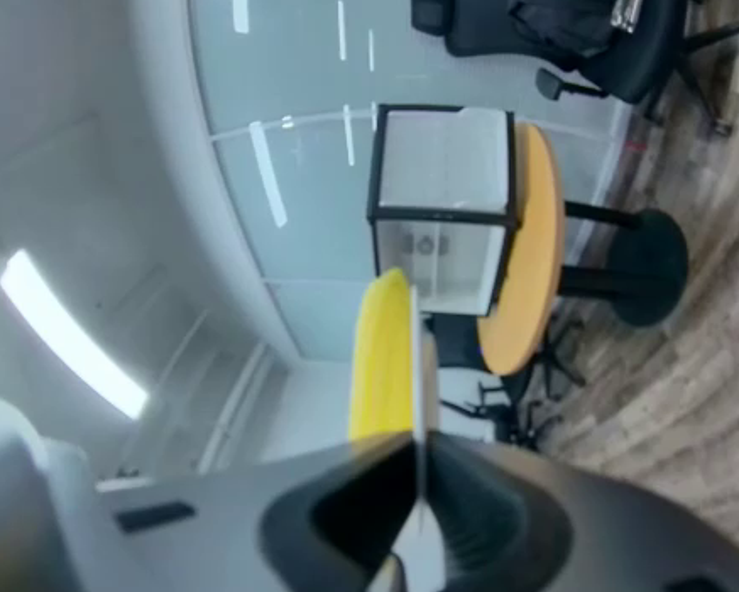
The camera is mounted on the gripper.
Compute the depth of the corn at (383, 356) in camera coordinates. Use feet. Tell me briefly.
From where the picture was taken, the corn at (383, 356) is about 0.5 feet away.

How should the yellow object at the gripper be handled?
Hold it firmly enough that it doesn't slip, but don't squeeze it hard.

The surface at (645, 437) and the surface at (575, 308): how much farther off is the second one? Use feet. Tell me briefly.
The front-to-back separation from the surface at (645, 437) back to the surface at (575, 308) is 2.4 feet.

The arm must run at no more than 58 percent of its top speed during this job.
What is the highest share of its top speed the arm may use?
The arm may use at most 58 percent of its top speed.

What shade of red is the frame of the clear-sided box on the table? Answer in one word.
Black

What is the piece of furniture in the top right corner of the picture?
It is an office chair with some things lying on its seat.

